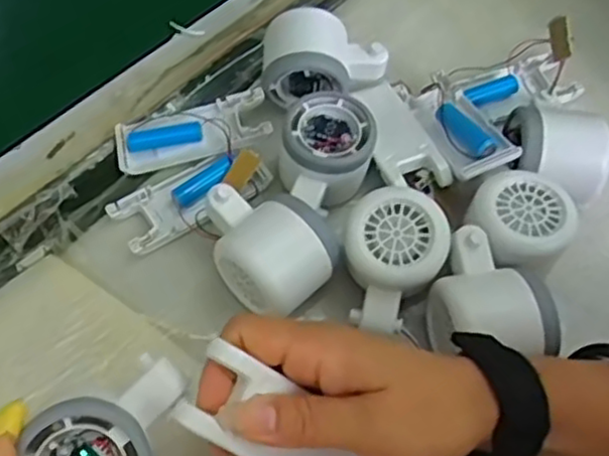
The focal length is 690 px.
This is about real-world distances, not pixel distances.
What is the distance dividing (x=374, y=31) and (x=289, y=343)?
1.071 feet

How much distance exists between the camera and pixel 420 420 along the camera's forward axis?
292 millimetres

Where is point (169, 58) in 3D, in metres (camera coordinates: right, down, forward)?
(-0.102, -0.128, 0.511)

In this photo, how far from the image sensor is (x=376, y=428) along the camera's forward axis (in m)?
0.287

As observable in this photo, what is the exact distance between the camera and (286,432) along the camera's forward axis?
29.0cm

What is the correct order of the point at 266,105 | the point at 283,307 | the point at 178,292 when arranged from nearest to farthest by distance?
the point at 283,307 < the point at 178,292 < the point at 266,105

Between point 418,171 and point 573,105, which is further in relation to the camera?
point 573,105

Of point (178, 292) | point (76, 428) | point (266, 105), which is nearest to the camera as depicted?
point (76, 428)

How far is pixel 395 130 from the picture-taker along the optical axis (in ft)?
1.551

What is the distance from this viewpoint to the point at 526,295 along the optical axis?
38.3cm

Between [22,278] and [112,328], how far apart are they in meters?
0.067

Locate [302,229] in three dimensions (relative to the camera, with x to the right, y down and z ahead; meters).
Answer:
(-0.001, 0.000, 0.389)

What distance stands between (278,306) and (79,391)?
0.120 m

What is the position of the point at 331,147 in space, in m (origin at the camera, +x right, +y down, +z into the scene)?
(0.016, -0.050, 0.430)

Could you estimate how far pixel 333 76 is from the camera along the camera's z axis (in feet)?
1.511

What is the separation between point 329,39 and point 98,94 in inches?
6.83

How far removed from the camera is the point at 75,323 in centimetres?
39.5

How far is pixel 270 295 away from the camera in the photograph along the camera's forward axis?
1.263 feet

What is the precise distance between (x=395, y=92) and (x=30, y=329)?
0.291 meters

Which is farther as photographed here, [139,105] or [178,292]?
[139,105]

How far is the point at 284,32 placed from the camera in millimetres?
471

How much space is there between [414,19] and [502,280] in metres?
0.242

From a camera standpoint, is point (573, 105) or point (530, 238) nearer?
point (530, 238)
